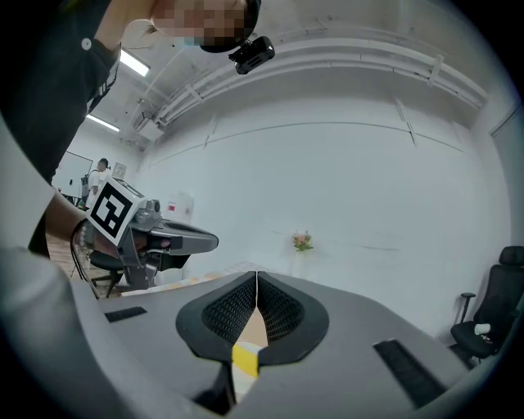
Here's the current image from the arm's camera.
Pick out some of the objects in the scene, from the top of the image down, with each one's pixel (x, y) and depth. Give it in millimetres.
flower bouquet: [301, 242], 764 mm
white vase: [297, 269], 801 mm

